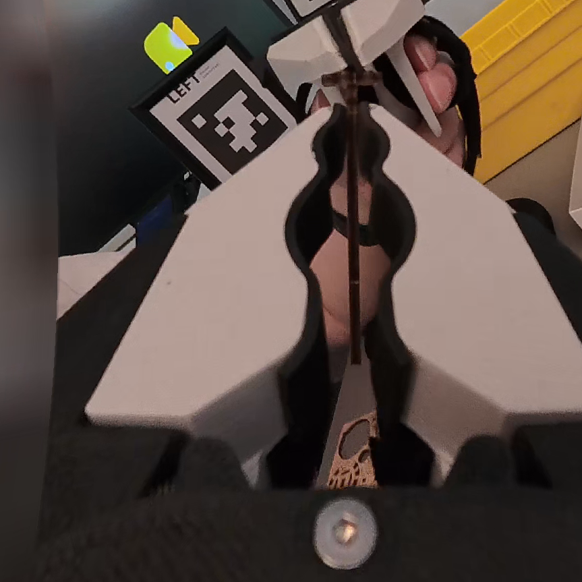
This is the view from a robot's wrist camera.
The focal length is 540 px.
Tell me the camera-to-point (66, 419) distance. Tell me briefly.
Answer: The distance between the lens and point (66, 419) is 7.3 centimetres.
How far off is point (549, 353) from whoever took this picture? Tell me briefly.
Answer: Relative to the camera, point (549, 353) sits at a depth of 7.2 centimetres.
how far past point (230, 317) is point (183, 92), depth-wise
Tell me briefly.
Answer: Taking point (230, 317) as the reference, point (183, 92) is farther away by 83.8 centimetres.
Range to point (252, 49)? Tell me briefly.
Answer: Looking through the camera, point (252, 49) is about 148.3 centimetres away.
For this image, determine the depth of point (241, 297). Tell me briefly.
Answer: In this image, the depth of point (241, 297) is roughly 8.3 centimetres.
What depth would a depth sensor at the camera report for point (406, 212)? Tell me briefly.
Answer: Relative to the camera, point (406, 212) sits at a depth of 9.4 centimetres.
